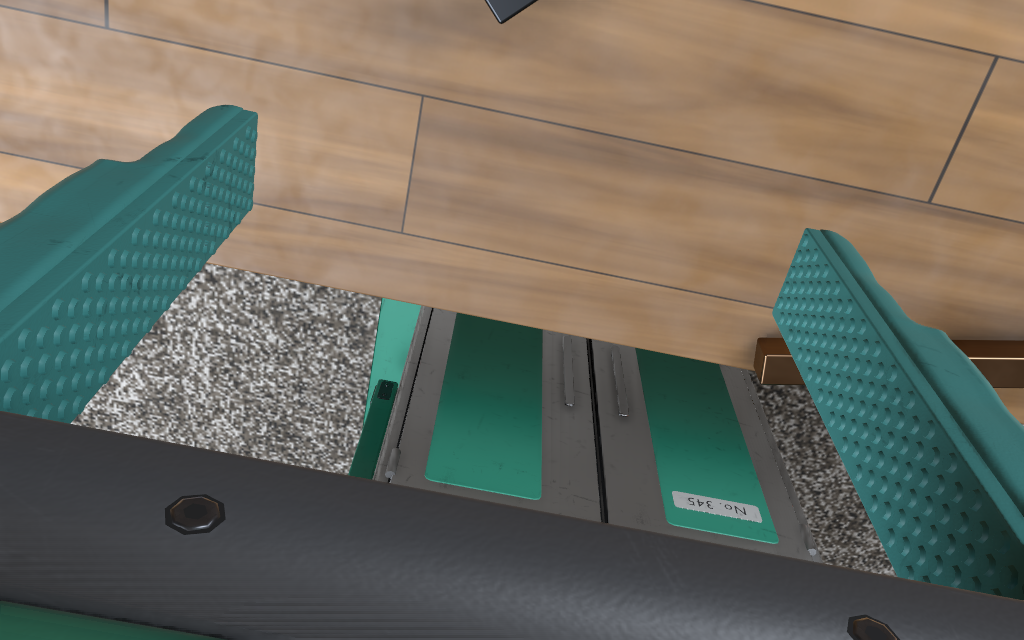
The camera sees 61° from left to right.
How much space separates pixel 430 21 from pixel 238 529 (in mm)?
462

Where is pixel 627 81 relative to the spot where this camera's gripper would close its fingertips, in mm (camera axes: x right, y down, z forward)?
(64, -114, 298)

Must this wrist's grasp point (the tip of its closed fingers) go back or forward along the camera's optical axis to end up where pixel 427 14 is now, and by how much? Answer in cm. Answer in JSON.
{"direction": "forward", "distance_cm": 28.4}

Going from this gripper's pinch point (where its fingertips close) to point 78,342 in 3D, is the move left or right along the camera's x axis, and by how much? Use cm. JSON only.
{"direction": "left", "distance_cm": 6.7}

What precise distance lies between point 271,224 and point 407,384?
32.8cm

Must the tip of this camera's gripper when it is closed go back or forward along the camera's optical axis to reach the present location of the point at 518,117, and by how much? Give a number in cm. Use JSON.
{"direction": "forward", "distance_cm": 31.0}

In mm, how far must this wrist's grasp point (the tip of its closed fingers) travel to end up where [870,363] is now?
85

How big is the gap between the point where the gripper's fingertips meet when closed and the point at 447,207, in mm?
346

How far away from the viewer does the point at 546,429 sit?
0.83 m

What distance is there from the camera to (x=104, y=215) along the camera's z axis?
13.7 centimetres

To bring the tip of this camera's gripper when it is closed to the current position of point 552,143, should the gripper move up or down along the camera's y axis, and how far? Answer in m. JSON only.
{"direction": "up", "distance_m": 0.082}

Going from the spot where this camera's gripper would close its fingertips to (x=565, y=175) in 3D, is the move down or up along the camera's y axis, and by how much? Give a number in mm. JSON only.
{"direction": "up", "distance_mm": 64}

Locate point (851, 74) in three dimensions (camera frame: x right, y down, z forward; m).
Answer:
(0.195, -0.141, 0.498)

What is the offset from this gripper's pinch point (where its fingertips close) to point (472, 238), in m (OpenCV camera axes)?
(-0.029, -0.028, 0.349)

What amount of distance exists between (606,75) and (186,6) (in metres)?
0.24

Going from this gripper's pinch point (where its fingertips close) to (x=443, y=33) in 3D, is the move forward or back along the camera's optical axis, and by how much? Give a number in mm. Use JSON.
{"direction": "forward", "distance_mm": 289}

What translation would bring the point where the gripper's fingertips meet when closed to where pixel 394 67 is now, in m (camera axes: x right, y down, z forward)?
(-0.072, -0.123, 0.299)

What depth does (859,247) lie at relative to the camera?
54.9 centimetres

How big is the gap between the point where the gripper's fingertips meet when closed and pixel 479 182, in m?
0.34

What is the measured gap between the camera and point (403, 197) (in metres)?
0.54
